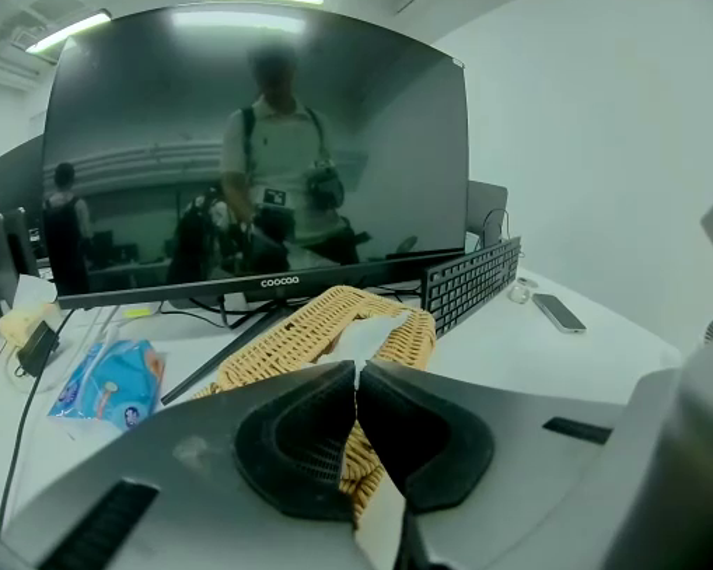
What's the distance to the wicker at (297,327) from the camera position? No need to be exact. Tell me briefly.
Answer:
The depth is 0.19 metres.
Relative to the large dark monitor at (247,140), how far back does the spot at pixel (322,168) sit? No need to be exact. Tell me briefly.
Answer:
About 0.04 metres.
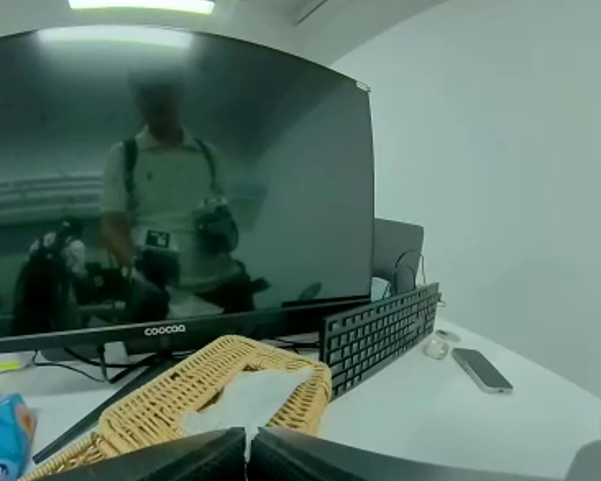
What's the distance to the box at (176,391) from the camera position? No need to be exact. Tell me briefly.
Answer:
The depth is 0.15 metres.
Relative to the spot at pixel (133,394), how far back does the spot at pixel (360,314) sit? No need to be exact. Tell me briefly.
Answer:
About 0.20 metres.
